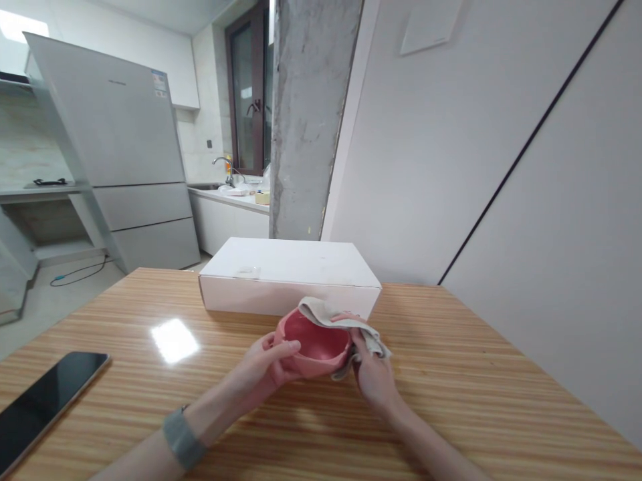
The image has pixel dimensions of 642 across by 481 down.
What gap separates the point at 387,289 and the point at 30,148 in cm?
266.5

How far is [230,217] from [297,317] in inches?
45.25

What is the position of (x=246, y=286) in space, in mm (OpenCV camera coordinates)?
(-142, 118, 379)

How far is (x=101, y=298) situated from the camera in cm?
39.6

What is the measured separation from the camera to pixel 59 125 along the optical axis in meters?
0.738

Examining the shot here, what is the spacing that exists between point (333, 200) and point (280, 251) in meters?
0.359

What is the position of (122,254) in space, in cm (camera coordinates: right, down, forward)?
(-138.5, 13.6, 119.0)

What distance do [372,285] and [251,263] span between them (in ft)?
0.808

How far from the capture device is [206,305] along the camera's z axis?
0.408 m

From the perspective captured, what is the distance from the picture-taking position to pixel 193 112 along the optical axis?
181.9 cm

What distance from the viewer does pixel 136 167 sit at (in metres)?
1.016

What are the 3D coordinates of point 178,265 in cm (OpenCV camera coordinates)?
(-112.3, 26.9, 144.8)

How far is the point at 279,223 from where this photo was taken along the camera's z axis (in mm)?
861

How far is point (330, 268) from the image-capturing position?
46.0 cm

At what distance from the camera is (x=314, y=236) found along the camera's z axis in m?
0.785

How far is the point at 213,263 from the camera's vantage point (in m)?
0.408

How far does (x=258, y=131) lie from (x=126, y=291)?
1947 mm

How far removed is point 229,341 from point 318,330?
0.166m
